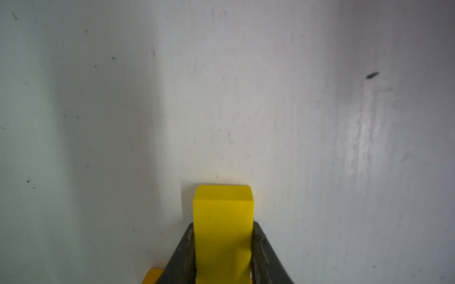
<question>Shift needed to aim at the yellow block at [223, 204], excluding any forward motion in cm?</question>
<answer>left 0.1 cm and up 2.7 cm</answer>
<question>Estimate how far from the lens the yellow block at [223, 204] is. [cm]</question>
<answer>~7.7 cm</answer>
